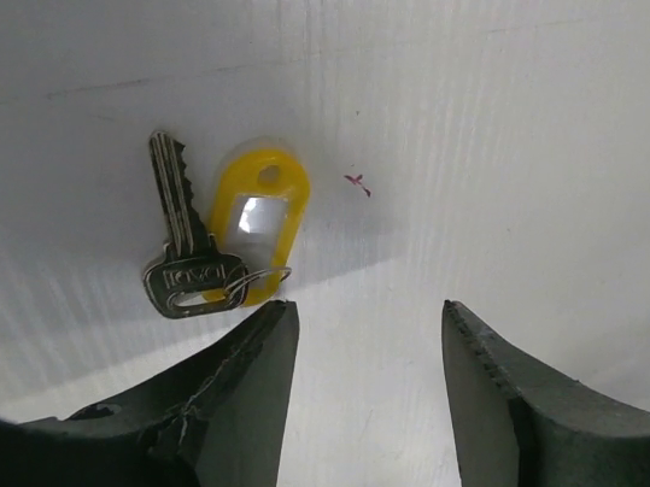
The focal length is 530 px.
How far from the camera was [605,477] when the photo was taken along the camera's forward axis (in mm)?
47

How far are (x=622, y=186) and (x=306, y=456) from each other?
6.90 inches

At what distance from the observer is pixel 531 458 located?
63mm

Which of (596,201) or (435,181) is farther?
(596,201)

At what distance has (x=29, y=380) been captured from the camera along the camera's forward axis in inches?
5.61

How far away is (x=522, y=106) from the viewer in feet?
0.499

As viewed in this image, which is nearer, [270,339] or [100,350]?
[270,339]

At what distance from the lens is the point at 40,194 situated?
0.113 meters

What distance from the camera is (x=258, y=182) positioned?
0.131m

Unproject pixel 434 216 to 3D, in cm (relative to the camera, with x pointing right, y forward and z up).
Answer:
(3.5, 16.6, 0.9)

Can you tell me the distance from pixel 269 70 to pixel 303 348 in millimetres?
100

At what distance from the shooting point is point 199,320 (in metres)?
0.154

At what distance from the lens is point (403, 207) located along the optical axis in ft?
0.520

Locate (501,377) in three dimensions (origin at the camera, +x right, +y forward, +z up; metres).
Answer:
(0.030, 0.085, -0.023)

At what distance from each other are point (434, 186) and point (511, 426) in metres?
0.097

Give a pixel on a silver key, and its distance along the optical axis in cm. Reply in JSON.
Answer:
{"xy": [179, 242], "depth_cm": 13.2}

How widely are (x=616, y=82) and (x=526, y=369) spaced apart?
119 millimetres

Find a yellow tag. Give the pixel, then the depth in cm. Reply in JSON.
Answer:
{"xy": [257, 210], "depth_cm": 13.6}

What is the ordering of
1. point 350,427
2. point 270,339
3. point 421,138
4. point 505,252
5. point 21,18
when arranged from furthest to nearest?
point 350,427
point 505,252
point 421,138
point 270,339
point 21,18
